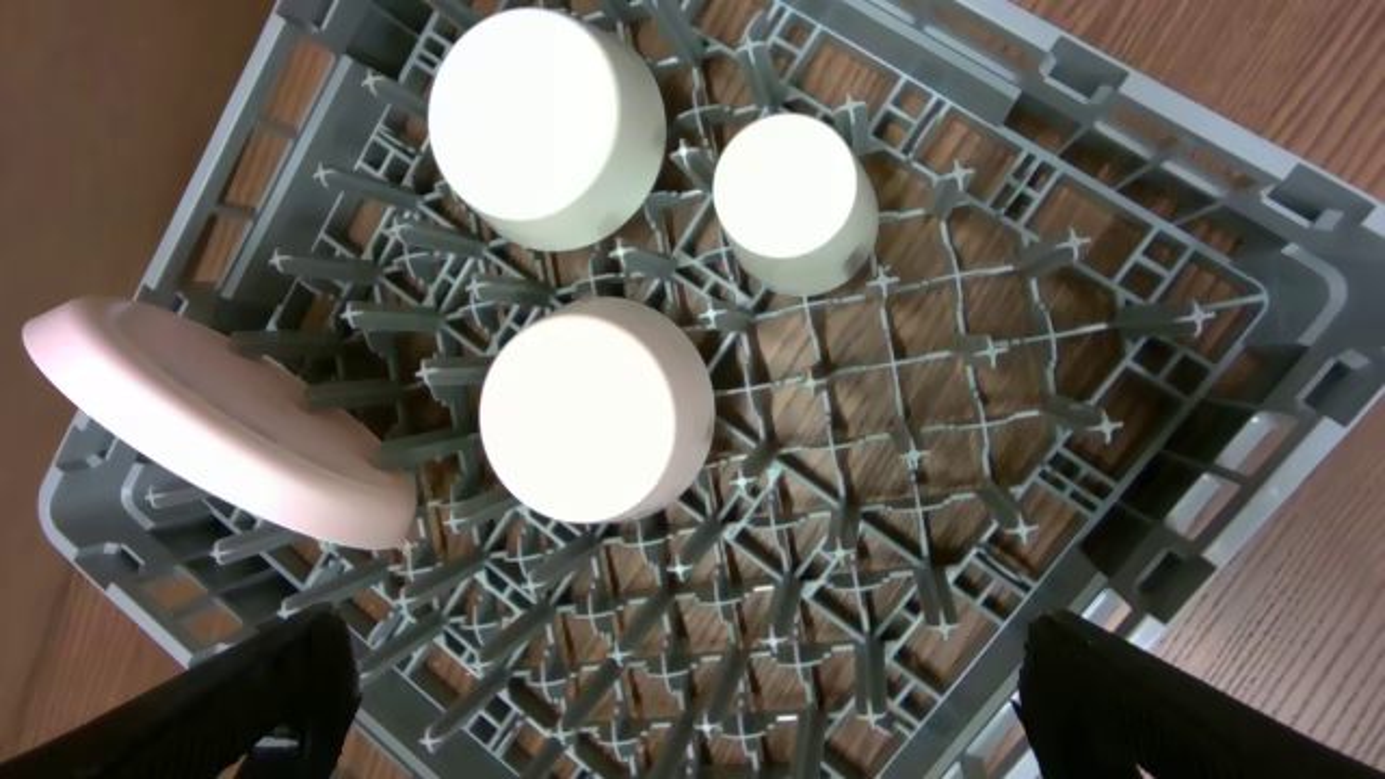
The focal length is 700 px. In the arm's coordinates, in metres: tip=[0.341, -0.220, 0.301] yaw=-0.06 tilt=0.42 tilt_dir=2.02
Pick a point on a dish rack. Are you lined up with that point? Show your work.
Dish rack: pixel (1026, 420)
Spot straight below the gripper: (804, 417)
Offset right in the picture: about 0.114 m
Offset up in the picture: about 0.002 m
Picture right, in the arm's axes = (cos(yaw), sin(yaw)) = (cos(-0.06), sin(-0.06)) = (0.998, -0.060)
Picture up, in the arm's axes = (-sin(yaw), cos(yaw)) = (0.060, 0.998)
Move = offset right * picture right + offset up * picture up = 0.114 * (0.998, -0.060) + 0.002 * (0.060, 0.998) = (0.114, -0.005) m
New position = tip + move = (0.341, -0.220) + (0.114, -0.005) = (0.455, -0.225) m
Length of the move = sqrt(0.114^2 + (-0.005)^2) = 0.114 m
Lined up (within 0.02 m)? 0.114 >= 0.02, so no
